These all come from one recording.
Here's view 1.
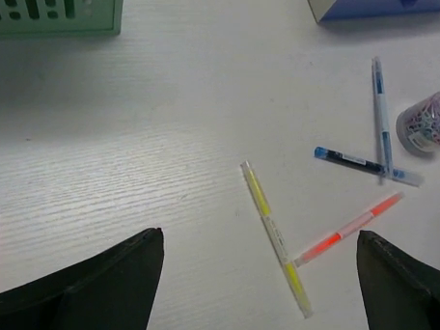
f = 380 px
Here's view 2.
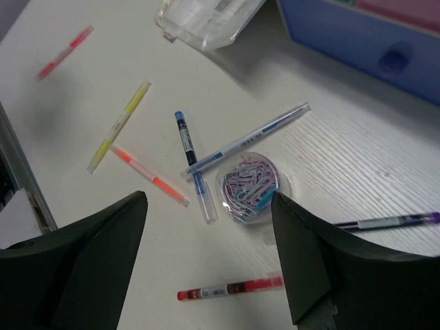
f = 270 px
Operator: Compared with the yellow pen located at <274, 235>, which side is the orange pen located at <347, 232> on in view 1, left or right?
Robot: right
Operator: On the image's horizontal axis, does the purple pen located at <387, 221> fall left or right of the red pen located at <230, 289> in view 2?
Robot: right
